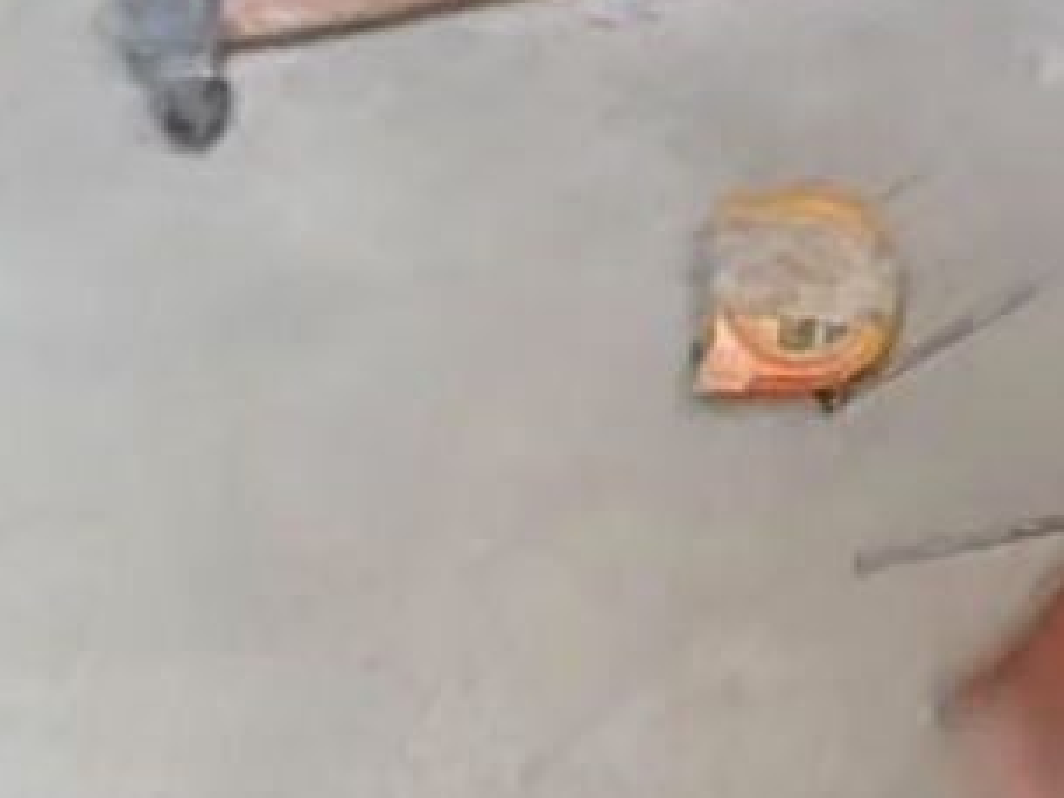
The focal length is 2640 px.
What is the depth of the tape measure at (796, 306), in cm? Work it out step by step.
Edges: (795, 183), (795, 400)
True size ~ 6.8 cm
Size in pixels = 400 - 183 = 217 px
Depth = focal length * true size / size in pixels = 2640 * 6.8 / 217 = 82.7 cm
